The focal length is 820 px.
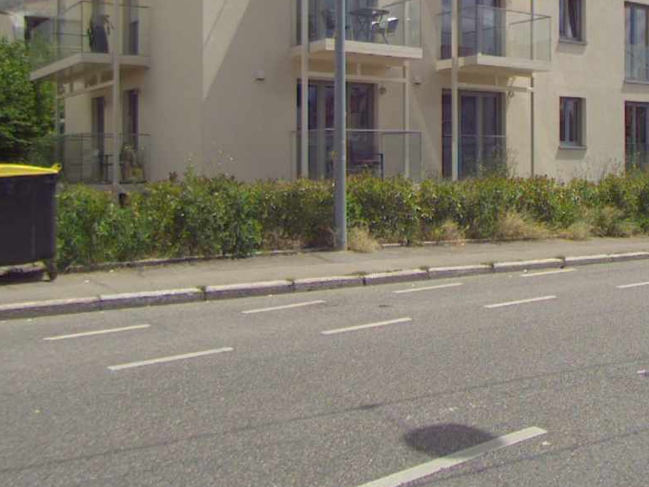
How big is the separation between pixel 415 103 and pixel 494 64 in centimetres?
210

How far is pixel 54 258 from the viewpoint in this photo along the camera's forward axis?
36.6 ft

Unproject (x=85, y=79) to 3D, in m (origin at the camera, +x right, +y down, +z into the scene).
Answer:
(-6.43, -4.34, 23.14)

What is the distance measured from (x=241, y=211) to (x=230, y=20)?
227 inches

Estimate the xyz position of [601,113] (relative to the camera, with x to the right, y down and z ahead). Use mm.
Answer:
(7717, -3428, 22047)

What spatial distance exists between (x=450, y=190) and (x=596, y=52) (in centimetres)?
1033

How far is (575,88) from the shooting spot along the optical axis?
2148 cm

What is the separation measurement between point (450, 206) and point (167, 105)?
6.93 metres

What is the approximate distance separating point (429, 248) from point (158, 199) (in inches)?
156

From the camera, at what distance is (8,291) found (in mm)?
9237

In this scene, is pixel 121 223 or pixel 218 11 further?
pixel 218 11

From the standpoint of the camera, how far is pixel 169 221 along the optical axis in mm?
11935

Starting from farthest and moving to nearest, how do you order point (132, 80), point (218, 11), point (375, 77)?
1. point (132, 80)
2. point (375, 77)
3. point (218, 11)

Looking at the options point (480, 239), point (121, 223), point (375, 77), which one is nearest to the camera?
point (121, 223)

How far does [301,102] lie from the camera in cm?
1652

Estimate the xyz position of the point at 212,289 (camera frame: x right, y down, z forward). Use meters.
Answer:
(-1.26, 0.49, 9.84)

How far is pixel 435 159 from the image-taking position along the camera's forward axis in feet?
63.2

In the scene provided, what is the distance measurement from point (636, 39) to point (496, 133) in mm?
6055

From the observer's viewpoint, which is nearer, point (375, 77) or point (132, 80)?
point (375, 77)

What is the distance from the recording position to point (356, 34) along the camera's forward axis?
19.1 m

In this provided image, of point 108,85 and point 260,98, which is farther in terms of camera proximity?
point 108,85

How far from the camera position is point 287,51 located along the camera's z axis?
17092 millimetres

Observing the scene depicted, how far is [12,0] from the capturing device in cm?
3352
